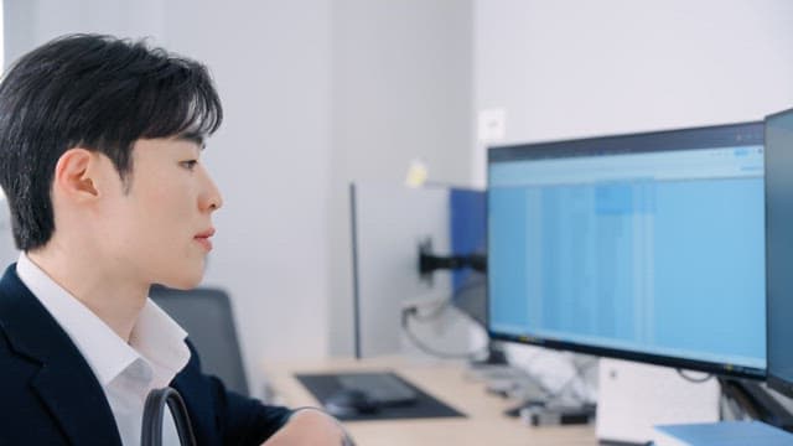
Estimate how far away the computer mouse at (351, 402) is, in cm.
173.8
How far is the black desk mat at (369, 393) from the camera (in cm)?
180.3
